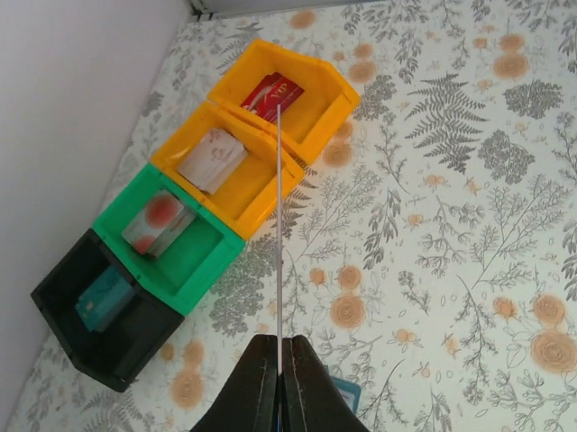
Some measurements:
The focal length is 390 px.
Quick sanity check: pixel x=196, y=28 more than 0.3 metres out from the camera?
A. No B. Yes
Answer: B
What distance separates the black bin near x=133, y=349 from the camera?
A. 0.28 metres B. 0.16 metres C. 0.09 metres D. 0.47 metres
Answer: D
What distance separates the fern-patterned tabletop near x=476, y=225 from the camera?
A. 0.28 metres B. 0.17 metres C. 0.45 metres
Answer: C
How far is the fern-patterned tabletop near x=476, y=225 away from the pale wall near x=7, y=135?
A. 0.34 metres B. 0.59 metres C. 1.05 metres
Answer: B
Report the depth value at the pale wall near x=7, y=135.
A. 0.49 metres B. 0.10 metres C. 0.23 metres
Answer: A
